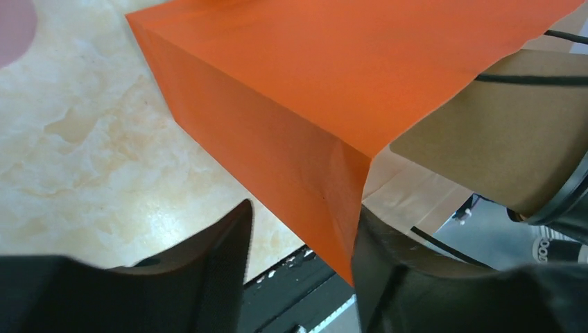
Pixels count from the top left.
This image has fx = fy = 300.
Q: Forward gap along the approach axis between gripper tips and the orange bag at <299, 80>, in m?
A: 0.04 metres.
